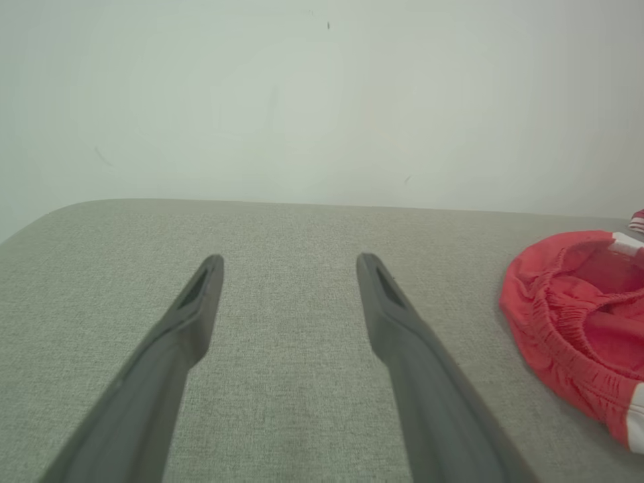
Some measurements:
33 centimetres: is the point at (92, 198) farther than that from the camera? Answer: yes
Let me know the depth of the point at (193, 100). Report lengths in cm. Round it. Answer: It's about 54 centimetres away.
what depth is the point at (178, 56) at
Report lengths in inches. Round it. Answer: The point at (178, 56) sits about 20 inches away.
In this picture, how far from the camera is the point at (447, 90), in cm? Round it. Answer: Approximately 60 centimetres.
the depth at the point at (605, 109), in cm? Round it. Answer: Roughly 65 centimetres.
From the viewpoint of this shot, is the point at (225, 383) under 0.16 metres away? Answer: no
